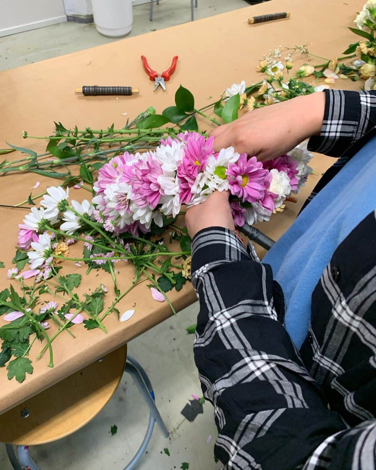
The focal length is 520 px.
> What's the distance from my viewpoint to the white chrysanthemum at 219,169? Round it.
Roughly 90 cm from the viewpoint.
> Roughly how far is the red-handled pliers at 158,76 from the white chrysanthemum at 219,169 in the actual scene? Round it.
58 cm
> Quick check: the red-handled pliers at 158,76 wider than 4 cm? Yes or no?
yes
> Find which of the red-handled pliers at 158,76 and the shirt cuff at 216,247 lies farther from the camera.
Farther: the red-handled pliers
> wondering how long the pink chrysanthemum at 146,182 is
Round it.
Around 9 cm long.
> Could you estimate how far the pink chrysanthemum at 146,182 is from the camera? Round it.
89 cm, roughly.
